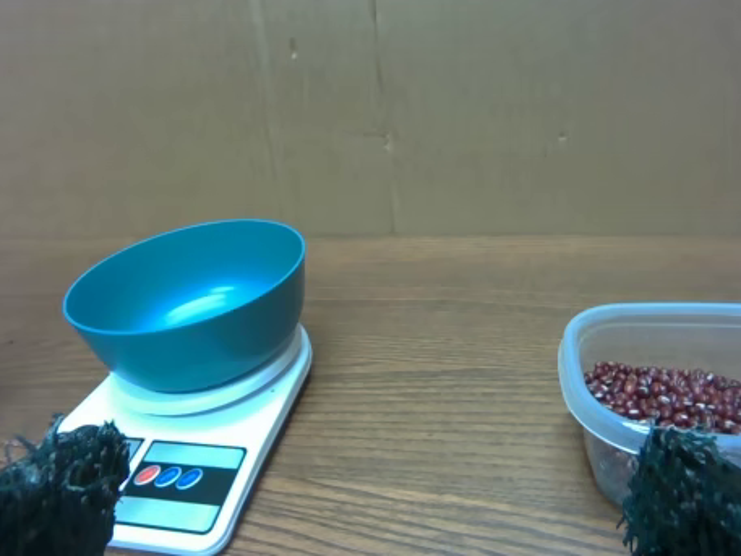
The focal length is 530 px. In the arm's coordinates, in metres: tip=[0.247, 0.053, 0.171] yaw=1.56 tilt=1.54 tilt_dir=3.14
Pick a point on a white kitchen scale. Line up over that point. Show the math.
White kitchen scale: pixel (203, 435)
Where the gripper would land: below the picture
Gap right in the picture ≈ -0.135 m
Gap up in the picture ≈ 0.180 m
Picture right, in the arm's axes = (cos(yaw), sin(yaw)) = (cos(1.56), sin(1.56)) = (0.011, 1.000)
Picture up, in the arm's axes = (-sin(yaw), cos(yaw)) = (-1.000, 0.011)
Move = gap right × picture right + gap up × picture up = -0.135 × (0.011, 1.000) + 0.180 × (-1.000, 0.011) = (-0.181, -0.133) m
Target = tip + move = (0.247, 0.053) + (-0.181, -0.133) = (0.066, -0.080) m
Distance to move = √((-0.181)² + (-0.133)²) = 0.225 m
Lined up before the move (within 0.02 m)? 0.225 ≥ 0.02, so no
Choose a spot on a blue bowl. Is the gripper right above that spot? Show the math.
Blue bowl: pixel (185, 307)
Where the gripper would land: below the picture
Gap right in the picture ≈ -0.184 m
Gap up in the picture ≈ 0.305 m
Picture right, in the arm's axes = (cos(yaw), sin(yaw)) = (cos(1.56), sin(1.56)) = (0.011, 1.000)
Picture up, in the arm's axes = (-sin(yaw), cos(yaw)) = (-1.000, 0.011)
Move = gap right × picture right + gap up × picture up = -0.184 × (0.011, 1.000) + 0.305 × (-1.000, 0.011) = (-0.307, -0.181) m
Target = tip + move = (0.247, 0.053) + (-0.307, -0.181) = (-0.060, -0.128) m
Distance to move = √((-0.307)² + (-0.181)²) = 0.356 m
Lined up (within 0.02 m)? 0.356 ≥ 0.02, so no
